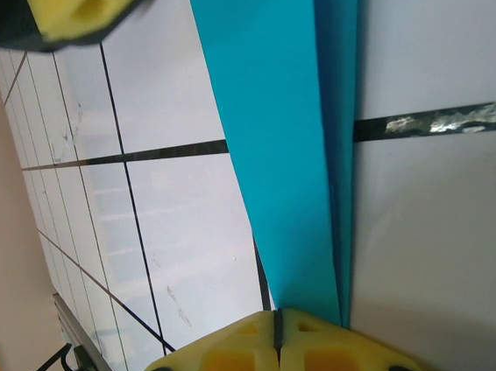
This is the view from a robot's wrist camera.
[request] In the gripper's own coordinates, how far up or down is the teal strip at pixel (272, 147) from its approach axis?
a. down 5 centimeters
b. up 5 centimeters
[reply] b
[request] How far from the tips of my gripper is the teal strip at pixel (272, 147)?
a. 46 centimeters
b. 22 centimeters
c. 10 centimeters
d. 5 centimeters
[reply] d
